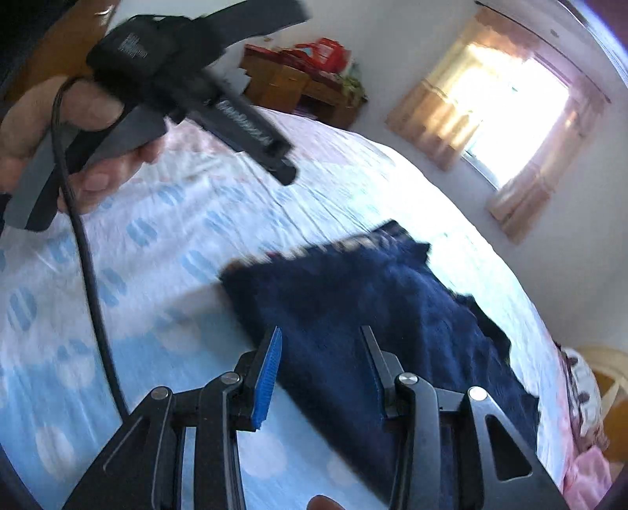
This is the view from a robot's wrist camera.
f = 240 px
Q1. What's the camera's distance to the point at 304,175?
A1. Around 36.1 cm

Q2. The point at 279,119 is how far from the camera?
A2. Around 49.3 cm

Q3. the camera and the point at 355,384 less than 7 cm apart? Answer yes or no.
A3. No

Q4. What is the distance between the camera and the point at 292,96?
A4. Around 139.3 cm

Q5. What's the distance to the point at 322,66 from the camera position?
A5. Around 146.7 cm

